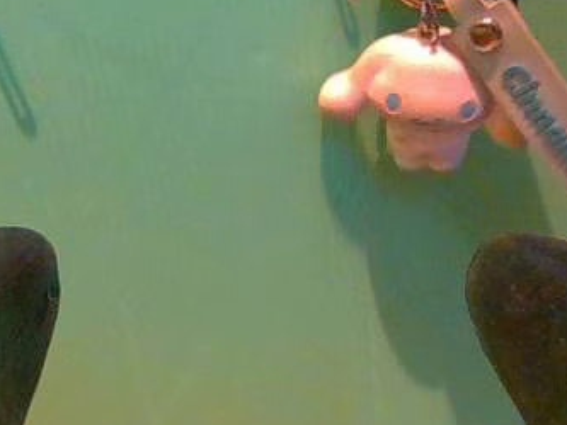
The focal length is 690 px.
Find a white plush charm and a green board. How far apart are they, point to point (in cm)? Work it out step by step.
White plush charm: pixel (433, 104), depth ≈ 18.0 cm
Green board: pixel (273, 415), depth ≈ 25.4 cm
Offset in the image plane ≈ 10.9 cm
Depth offset = 25.4 - 18.0 = 7.4 cm
Distance = √(offset in the image plane² + depth offset²) = √(10.9² + 7.4²) = 13.2 cm
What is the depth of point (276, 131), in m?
0.20
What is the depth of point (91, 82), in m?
0.18
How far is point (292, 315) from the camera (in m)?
0.24
